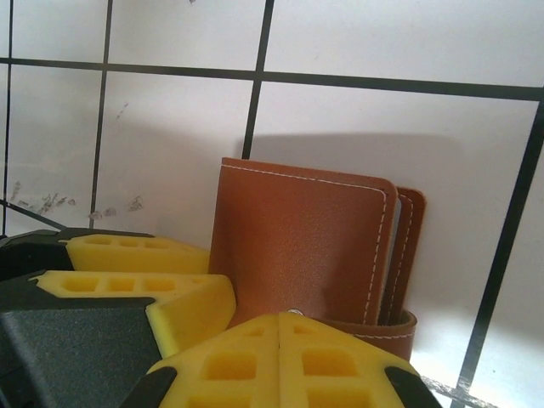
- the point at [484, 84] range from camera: 10.4 cm
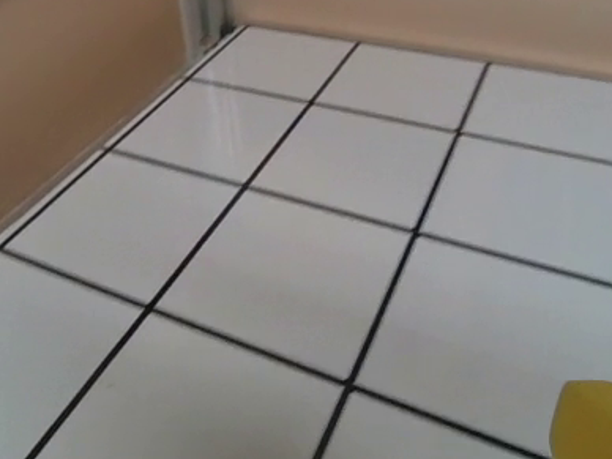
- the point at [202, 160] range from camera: 38.2 cm
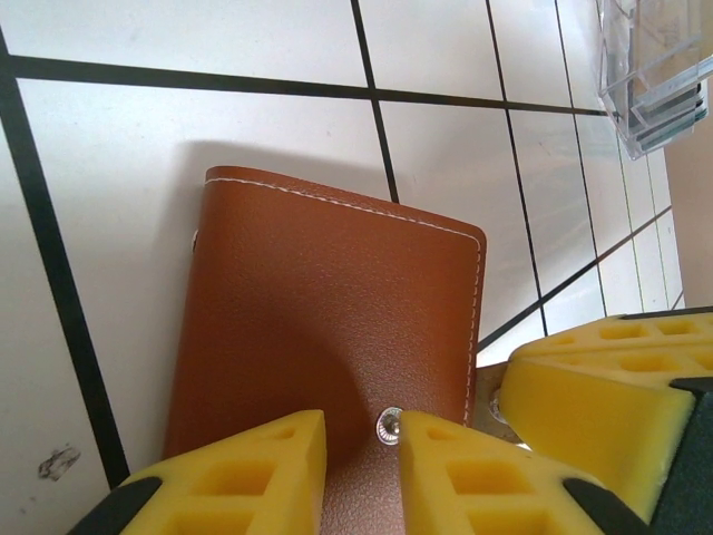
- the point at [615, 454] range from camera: 8.5 cm
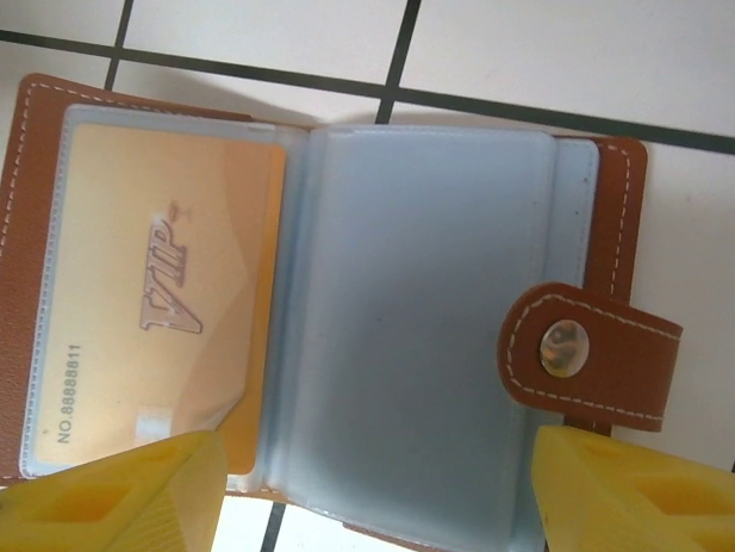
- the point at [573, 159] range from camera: 10.6 cm
